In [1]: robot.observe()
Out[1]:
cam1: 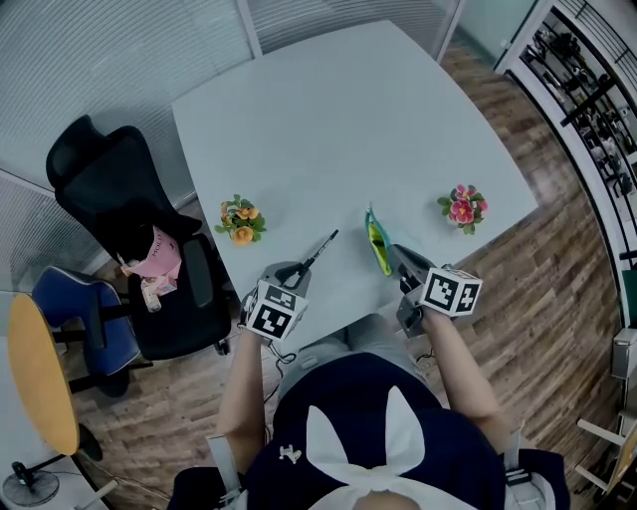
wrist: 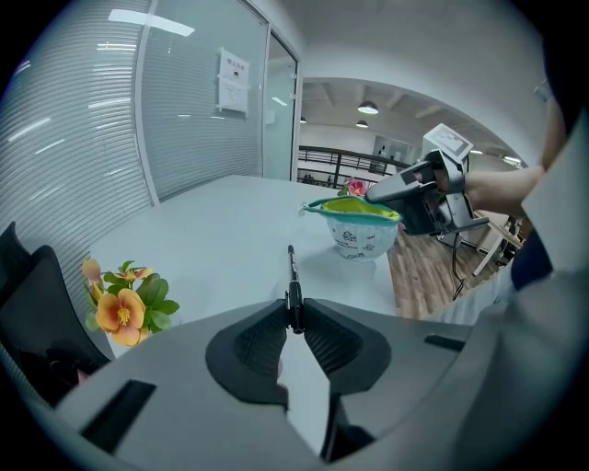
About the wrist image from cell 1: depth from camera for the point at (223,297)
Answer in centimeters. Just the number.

22.1

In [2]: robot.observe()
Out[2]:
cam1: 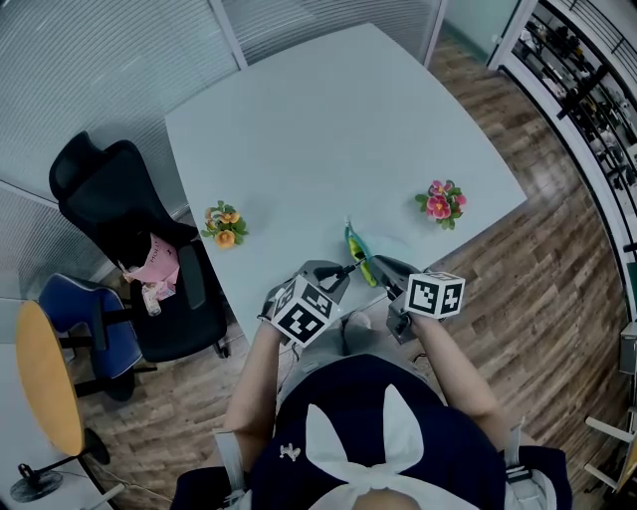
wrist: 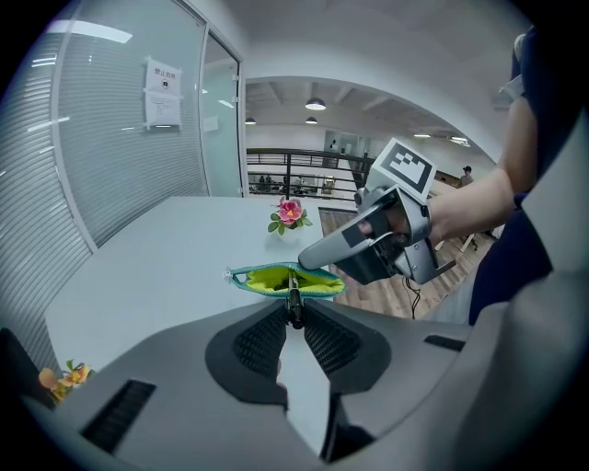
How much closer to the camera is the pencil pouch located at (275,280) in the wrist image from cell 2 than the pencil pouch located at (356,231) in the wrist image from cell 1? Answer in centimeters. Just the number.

4.9

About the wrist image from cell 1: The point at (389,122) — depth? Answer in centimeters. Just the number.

306.4

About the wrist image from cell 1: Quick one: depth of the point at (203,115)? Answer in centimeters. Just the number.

61.1

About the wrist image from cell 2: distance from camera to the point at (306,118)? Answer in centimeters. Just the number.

373.8

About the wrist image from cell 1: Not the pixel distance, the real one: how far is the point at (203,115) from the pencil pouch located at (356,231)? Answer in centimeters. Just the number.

104.8

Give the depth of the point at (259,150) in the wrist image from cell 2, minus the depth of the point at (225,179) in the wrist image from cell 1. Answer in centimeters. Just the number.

138.5

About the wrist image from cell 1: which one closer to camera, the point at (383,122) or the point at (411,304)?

point at (411,304)

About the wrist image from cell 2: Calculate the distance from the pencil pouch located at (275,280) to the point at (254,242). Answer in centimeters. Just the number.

29.0

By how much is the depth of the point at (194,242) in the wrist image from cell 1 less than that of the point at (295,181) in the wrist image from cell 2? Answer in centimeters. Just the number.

247.3

